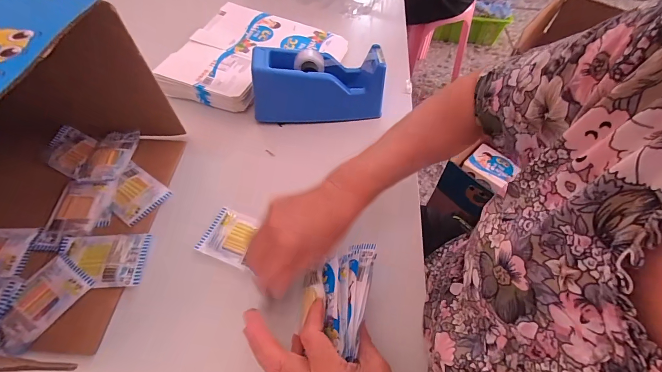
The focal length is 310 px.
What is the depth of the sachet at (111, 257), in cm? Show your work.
Edge pixels: (59, 253), (148, 249)
Real size ≈ 10.6 cm
Size in pixels = √((148 − 59)² + (253 − 249)²) = 89 px
Distance from the camera = focal length × real size / size in pixels = 310 × 10.6 / 89 = 36.9 cm
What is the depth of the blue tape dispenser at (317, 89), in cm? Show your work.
Edge pixels: (252, 86), (384, 82)
Real size ≈ 20.7 cm
Size in pixels = √((384 − 252)² + (86 − 82)²) = 132 px
Distance from the camera = focal length × real size / size in pixels = 310 × 20.7 / 132 = 48.6 cm
